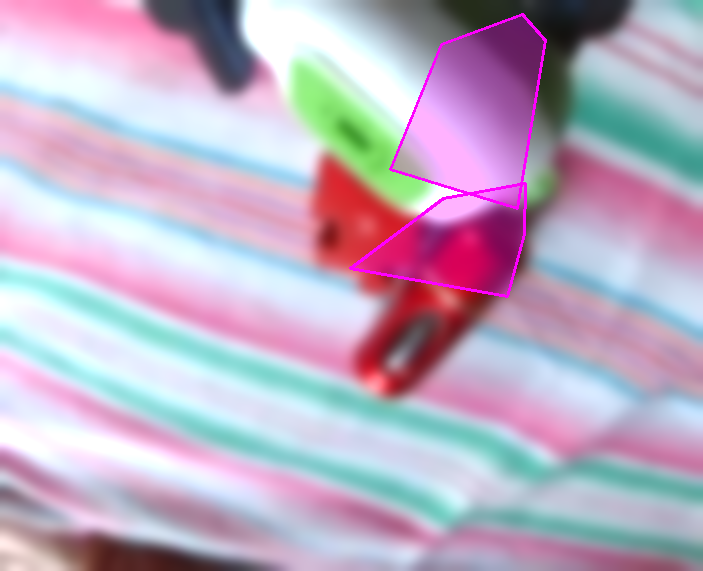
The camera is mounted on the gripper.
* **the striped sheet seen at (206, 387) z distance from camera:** 22 cm
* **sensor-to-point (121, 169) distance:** 17 cm
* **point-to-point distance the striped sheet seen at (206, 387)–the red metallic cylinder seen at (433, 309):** 11 cm
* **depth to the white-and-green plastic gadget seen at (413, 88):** 8 cm
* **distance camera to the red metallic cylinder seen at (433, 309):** 16 cm
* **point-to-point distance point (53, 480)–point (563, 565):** 30 cm
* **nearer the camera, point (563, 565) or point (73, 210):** point (73, 210)
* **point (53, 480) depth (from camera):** 29 cm
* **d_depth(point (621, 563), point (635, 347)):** 8 cm
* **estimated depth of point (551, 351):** 18 cm
